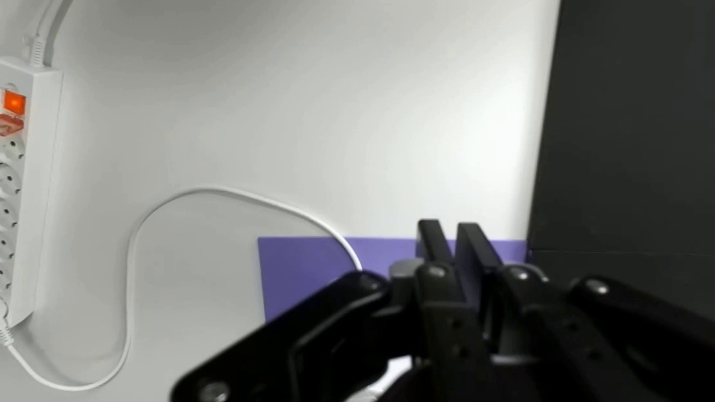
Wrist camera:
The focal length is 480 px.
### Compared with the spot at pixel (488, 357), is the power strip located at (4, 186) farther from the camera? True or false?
true

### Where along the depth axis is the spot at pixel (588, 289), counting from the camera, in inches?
approx. 4.7 in

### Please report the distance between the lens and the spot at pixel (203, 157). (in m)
approx. 0.529 m

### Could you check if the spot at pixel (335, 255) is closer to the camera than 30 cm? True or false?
false

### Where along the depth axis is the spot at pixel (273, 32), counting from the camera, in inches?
approx. 18.8 in

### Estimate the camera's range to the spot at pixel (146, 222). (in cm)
approx. 56.2 cm

